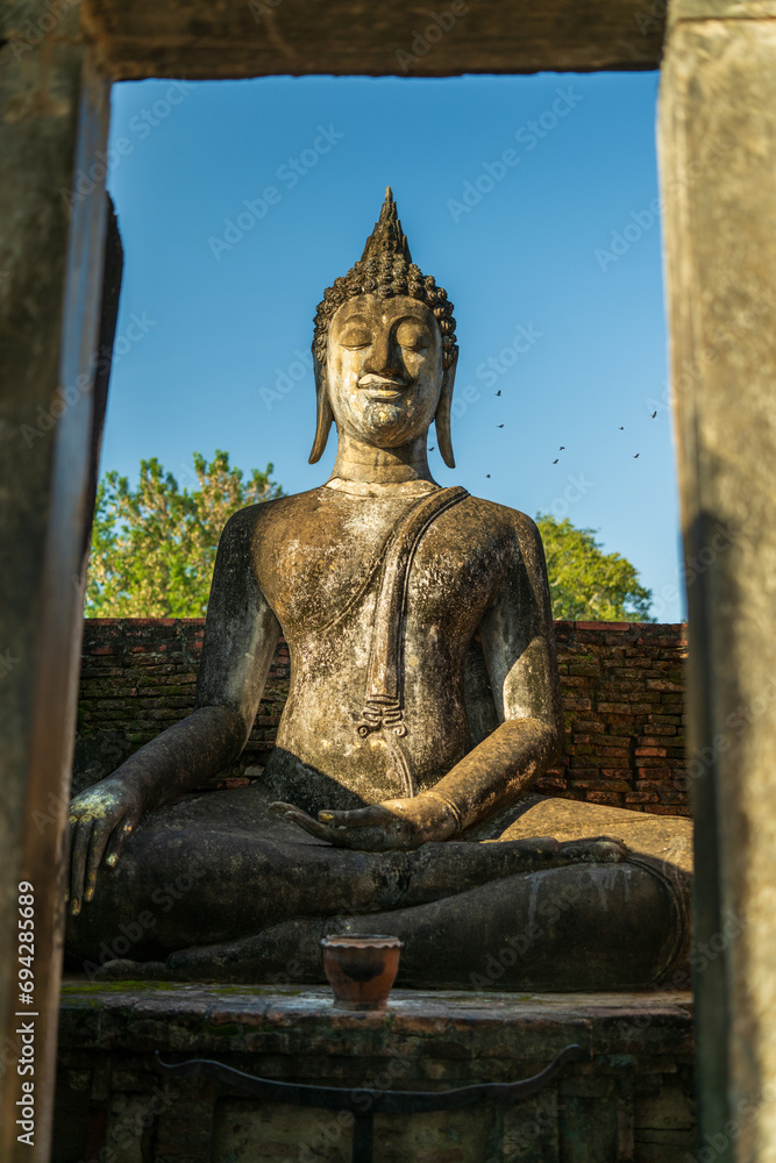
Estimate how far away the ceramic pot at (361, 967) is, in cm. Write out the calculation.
Opposite edges: (320, 946), (402, 946)
Physical size ≈ 22.8 cm
Size in pixels = 402 - 320 = 82 px
Focal length ≈ 1100 px
Distance = focal length × physical size / size in pixels = 1100 × 22.8 / 82 = 305.9 cm
